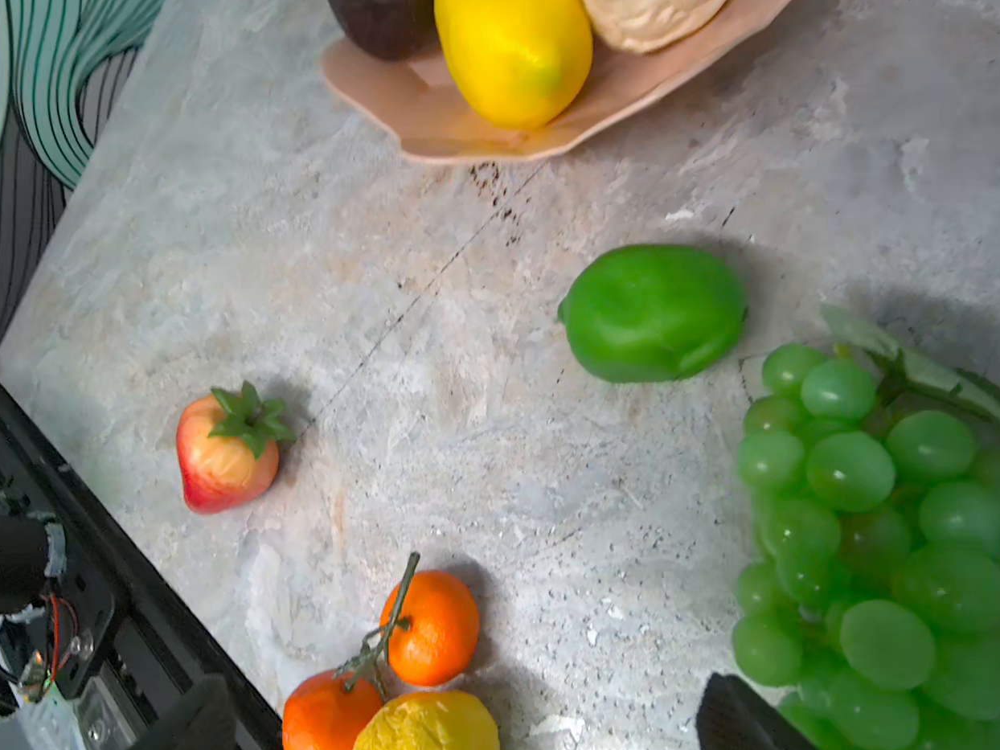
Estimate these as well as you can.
Which way sideways should the strawberry at (230, 432) move so that it sits halfway across the photo horizontally?
=> right
Image-space vertical direction of the strawberry at (230, 432) relative to the dark purple fruit at (386, 14): up or down?
=> down
Does the fruit bowl at (407, 94) fall outside a 7 inches radius around the gripper's fingertips? Return a boolean.
=> true
Relative to the dark purple fruit at (386, 14), tell me if the strawberry at (230, 432) is right or left in the image.
=> left
